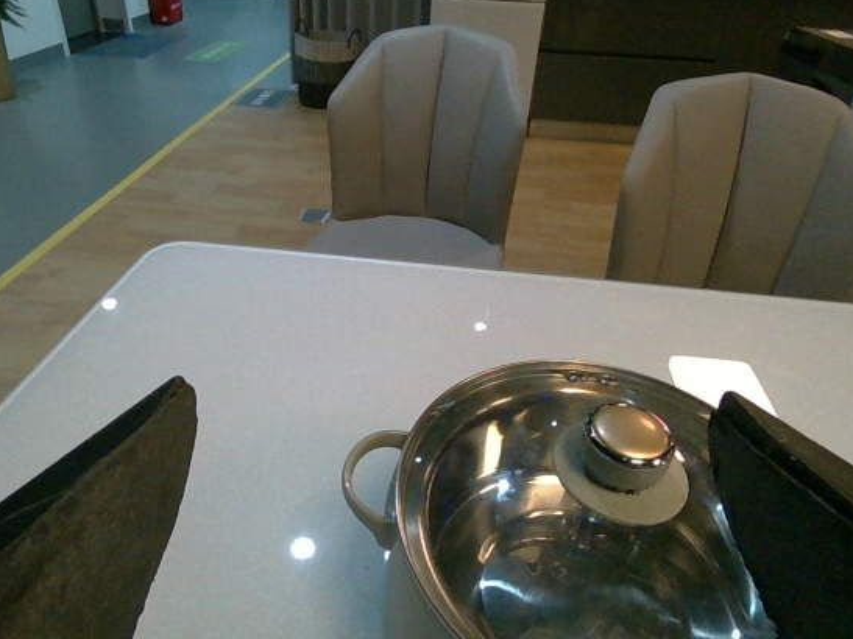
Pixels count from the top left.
In the frame, are the gripper jaws left or right of the lid knob near [629, 446]? Answer: Left.
Which direction, right or left, gets the lid knob near [629, 446] over to the pot near [431, 522]? Answer: Left.
